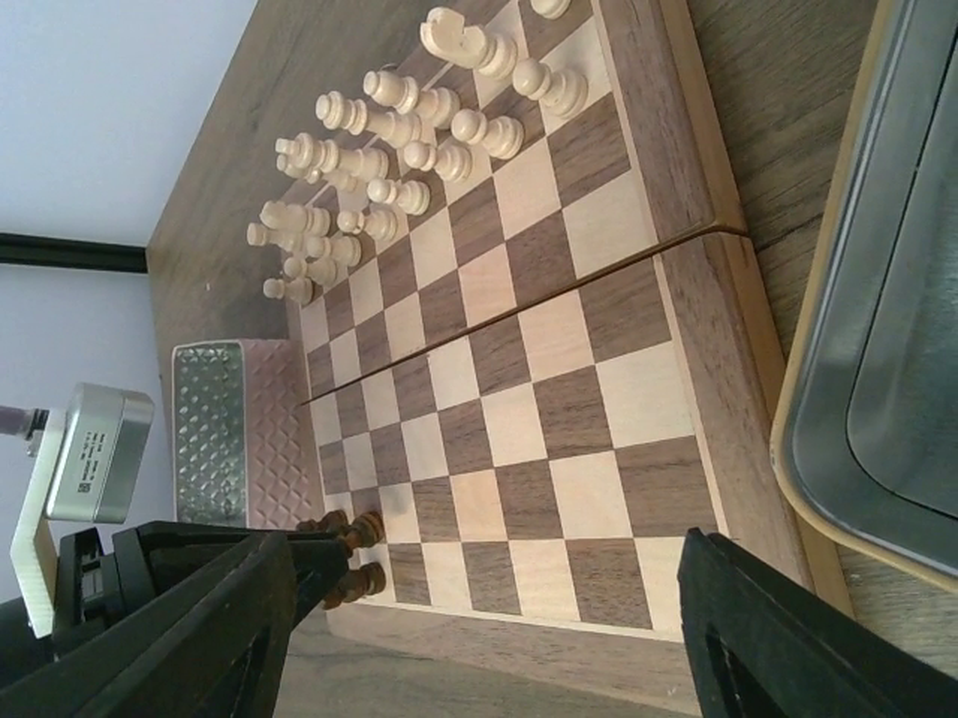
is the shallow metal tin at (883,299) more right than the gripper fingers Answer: Yes.
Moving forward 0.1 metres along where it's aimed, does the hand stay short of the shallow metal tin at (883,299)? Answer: No.
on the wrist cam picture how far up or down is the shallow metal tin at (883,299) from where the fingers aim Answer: Up: 0.020 metres.
